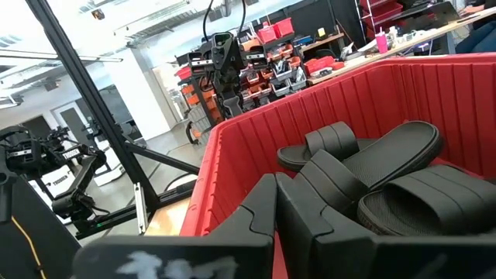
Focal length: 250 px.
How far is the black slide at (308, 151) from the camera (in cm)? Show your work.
Physical size ≈ 13.6 cm
Opposite edges: (279, 162), (354, 135)
Size in pixels = √((354 - 279)² + (162 - 135)²) = 80 px
Distance from the camera = focal length × physical size / size in pixels = 250 × 13.6 / 80 = 42.5 cm
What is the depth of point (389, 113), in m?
0.589
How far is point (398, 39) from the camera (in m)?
2.350
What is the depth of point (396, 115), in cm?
58.0
